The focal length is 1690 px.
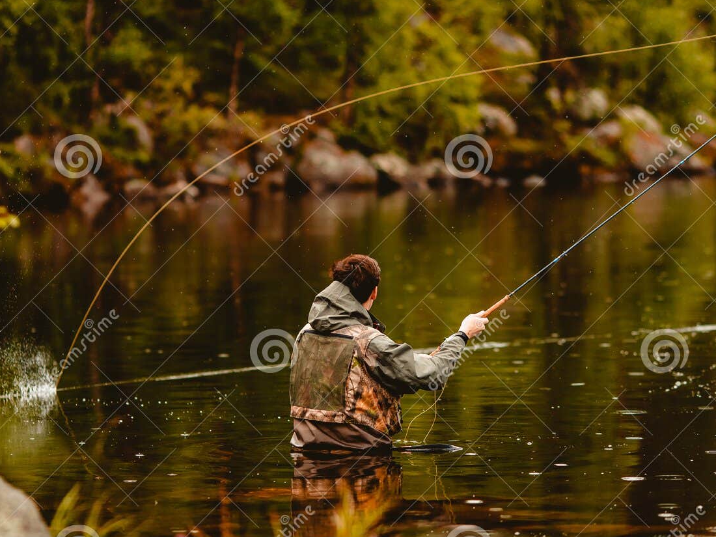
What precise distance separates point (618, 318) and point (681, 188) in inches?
1340

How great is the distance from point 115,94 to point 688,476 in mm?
39926

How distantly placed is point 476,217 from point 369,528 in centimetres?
3041

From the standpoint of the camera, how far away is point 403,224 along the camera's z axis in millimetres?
37462

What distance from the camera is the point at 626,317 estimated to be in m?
20.3

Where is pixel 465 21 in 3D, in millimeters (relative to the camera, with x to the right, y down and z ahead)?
(3704, -8482, 58006)

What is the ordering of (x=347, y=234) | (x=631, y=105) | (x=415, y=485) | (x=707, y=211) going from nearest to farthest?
1. (x=415, y=485)
2. (x=347, y=234)
3. (x=707, y=211)
4. (x=631, y=105)

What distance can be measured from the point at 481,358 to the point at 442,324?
9.91ft

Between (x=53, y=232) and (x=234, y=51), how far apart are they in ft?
64.4

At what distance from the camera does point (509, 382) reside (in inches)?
589

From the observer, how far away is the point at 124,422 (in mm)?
13171

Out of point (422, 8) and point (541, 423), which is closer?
point (541, 423)

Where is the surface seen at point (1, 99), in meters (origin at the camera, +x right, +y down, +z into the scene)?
(-9.42, -4.47, 44.70)

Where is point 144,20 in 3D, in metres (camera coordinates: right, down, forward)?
(-6.34, -7.36, 50.12)

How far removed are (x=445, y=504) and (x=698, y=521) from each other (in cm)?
146

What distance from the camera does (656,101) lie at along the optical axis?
198ft

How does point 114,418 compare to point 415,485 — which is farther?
point 114,418

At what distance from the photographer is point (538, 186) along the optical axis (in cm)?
5377

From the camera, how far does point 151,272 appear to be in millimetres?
26371

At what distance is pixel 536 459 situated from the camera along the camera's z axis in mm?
11295

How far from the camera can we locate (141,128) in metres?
47.5

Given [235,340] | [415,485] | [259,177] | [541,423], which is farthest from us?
[259,177]

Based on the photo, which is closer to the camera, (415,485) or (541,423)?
(415,485)
